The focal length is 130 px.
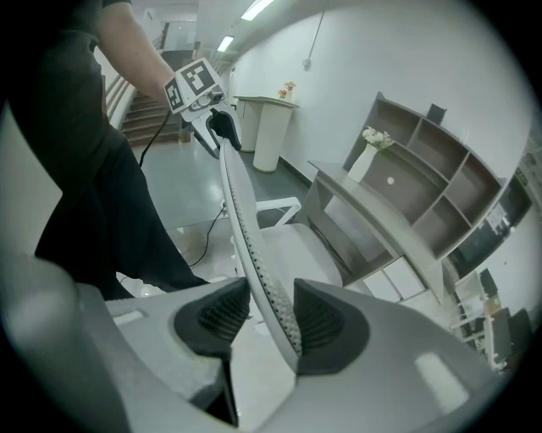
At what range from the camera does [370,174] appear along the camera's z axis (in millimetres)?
807

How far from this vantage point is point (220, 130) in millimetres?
277

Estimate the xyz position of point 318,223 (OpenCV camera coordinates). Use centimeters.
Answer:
(41.1, 6.8, 106.3)

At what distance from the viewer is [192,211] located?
837 mm

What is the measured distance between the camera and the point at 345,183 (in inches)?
25.10

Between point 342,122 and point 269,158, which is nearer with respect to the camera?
point 342,122

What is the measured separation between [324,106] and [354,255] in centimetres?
139.2

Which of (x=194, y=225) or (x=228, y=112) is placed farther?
(x=194, y=225)

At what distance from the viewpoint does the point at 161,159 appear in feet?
4.09

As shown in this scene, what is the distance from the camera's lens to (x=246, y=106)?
1.36 metres

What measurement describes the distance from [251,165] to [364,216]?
4.473 feet

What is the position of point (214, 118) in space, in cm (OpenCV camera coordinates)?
(-13.2, -22.7, 24.1)

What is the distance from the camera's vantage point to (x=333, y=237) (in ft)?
3.19

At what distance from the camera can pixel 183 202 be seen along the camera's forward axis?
0.87 m

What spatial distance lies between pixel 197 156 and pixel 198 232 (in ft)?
3.89

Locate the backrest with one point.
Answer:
(236, 211)

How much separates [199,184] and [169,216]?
42.5cm

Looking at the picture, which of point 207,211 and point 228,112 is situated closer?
point 228,112
